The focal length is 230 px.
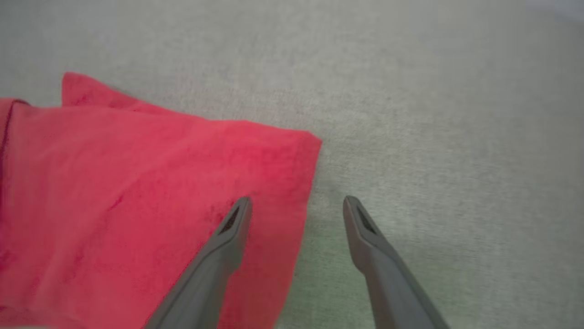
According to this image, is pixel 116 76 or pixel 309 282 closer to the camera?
pixel 309 282

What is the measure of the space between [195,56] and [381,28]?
0.18m

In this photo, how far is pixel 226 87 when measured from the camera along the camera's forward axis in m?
0.18

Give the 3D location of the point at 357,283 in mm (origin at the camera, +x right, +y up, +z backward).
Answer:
(41, -73, -137)

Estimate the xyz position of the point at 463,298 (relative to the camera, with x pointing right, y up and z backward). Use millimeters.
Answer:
(106, -82, -134)

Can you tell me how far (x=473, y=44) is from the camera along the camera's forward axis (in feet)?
0.68

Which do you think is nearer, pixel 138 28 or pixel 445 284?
pixel 445 284

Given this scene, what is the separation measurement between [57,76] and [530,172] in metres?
0.41

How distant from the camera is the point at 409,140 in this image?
0.17 meters

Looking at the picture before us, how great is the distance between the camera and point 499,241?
0.14 m

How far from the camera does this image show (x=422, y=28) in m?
0.21

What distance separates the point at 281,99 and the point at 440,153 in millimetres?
126

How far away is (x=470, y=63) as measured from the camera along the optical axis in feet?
0.65

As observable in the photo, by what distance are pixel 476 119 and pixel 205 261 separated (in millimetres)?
214

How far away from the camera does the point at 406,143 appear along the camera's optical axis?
16.6 centimetres

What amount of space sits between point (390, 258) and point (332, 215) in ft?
0.25

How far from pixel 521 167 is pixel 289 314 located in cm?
19.6

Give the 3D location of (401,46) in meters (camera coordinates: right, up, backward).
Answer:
(0.101, 0.107, -0.203)

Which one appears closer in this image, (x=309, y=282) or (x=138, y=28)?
(x=309, y=282)

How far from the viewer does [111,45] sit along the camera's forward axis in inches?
8.28

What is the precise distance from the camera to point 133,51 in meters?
0.20
